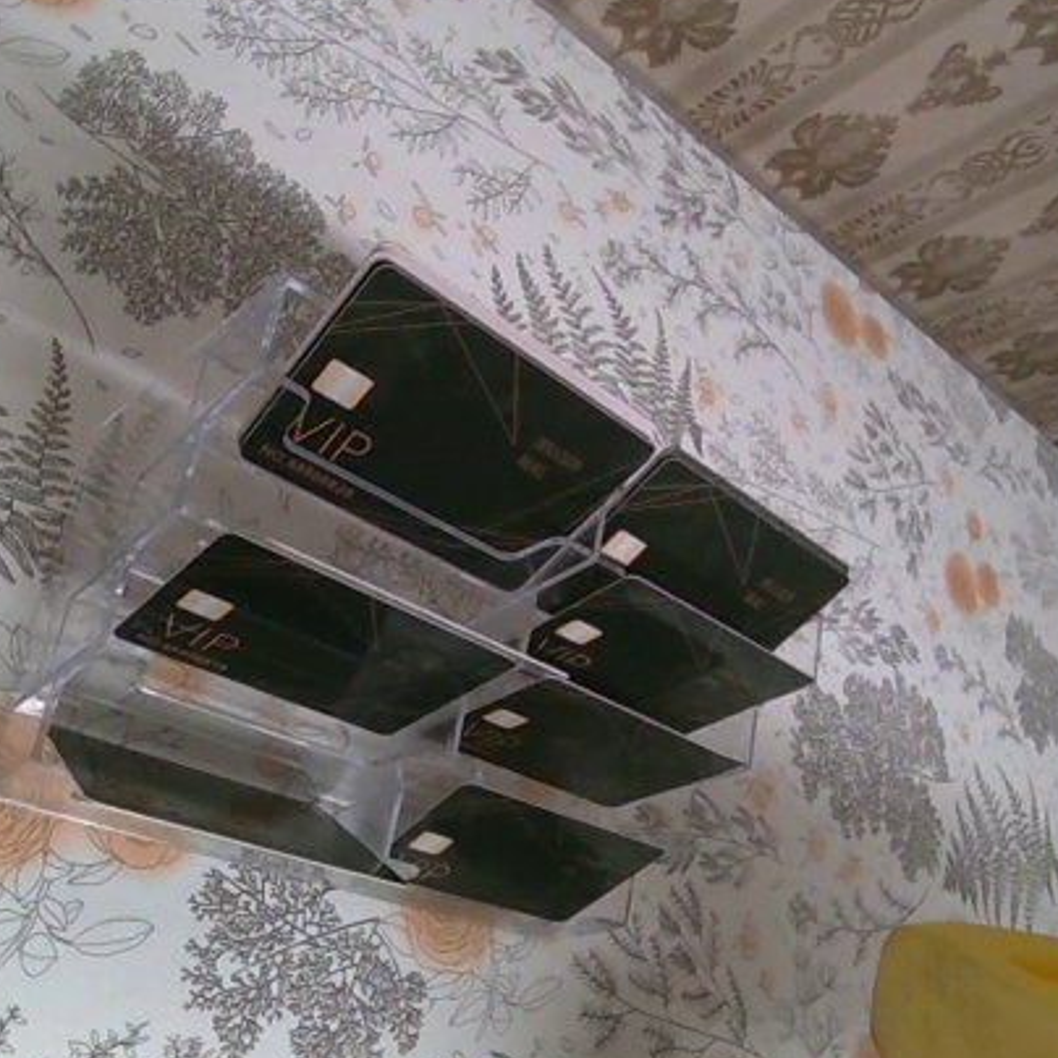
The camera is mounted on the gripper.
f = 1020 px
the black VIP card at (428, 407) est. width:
2.0 inches
